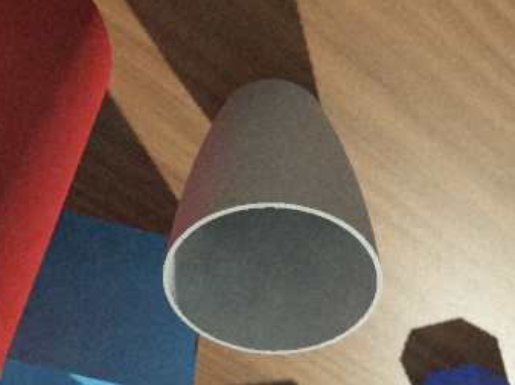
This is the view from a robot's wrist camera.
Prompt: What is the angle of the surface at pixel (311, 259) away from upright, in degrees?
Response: 6 deg

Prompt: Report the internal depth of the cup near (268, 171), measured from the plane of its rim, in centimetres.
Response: 6.3 cm

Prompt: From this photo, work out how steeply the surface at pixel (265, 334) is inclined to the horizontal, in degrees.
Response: 89 deg

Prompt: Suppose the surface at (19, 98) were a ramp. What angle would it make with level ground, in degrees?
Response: 90 deg

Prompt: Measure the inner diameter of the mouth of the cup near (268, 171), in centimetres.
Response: 4.7 cm

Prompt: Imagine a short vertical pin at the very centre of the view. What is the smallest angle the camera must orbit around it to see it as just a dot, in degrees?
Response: 39 deg

